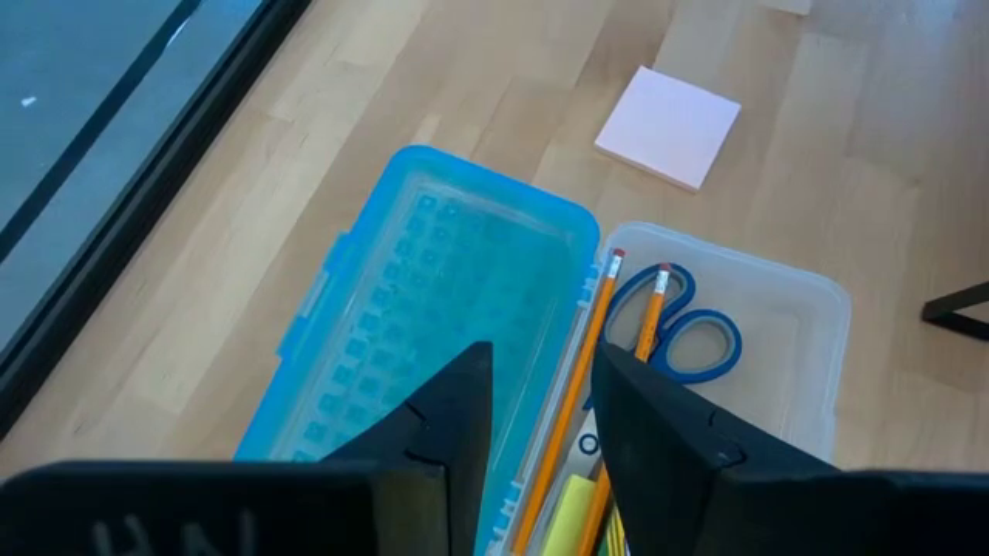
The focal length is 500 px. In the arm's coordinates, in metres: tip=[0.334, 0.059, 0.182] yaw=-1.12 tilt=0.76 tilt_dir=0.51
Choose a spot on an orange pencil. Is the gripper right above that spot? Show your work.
Orange pencil: pixel (544, 473)
Spot straight below the gripper: (539, 450)
Error right in the image ≈ 0.003 m
Error up in the image ≈ -0.012 m
Image right, in the arm's axes = (cos(yaw), sin(yaw)) = (cos(-1.12), sin(-1.12)) = (0.436, -0.900)
Image up, in the arm's axes = (-sin(yaw), cos(yaw)) = (0.900, 0.436)
Move = error right × image right + error up × image up = 0.003 × (0.436, -0.900) + (-0.012) × (0.900, 0.436) = (-0.009, -0.008) m
New position = tip + move = (0.334, 0.059) + (-0.009, -0.008) = (0.325, 0.051) m
Length of the move = √((-0.009)² + (-0.008)²) = 0.012 m
Lined up (within 0.02 m)? 0.012 < 0.02, so yes
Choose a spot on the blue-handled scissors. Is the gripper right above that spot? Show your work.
Blue-handled scissors: pixel (674, 326)
Spot straight below the gripper: (539, 450)
Error right in the image ≈ 0.081 m
Error up in the image ≈ 0.067 m
Image right, in the arm's axes = (cos(yaw), sin(yaw)) = (cos(-1.12), sin(-1.12)) = (0.436, -0.900)
Image up, in the arm's axes = (-sin(yaw), cos(yaw)) = (0.900, 0.436)
Move = error right × image right + error up × image up = 0.081 × (0.436, -0.900) + 0.067 × (0.900, 0.436) = (0.096, -0.044) m
New position = tip + move = (0.334, 0.059) + (0.096, -0.044) = (0.430, 0.015) m
Length of the move = √(0.096² + (-0.044)²) = 0.106 m
Lined up (within 0.02 m)? 0.106 ≥ 0.02, so no
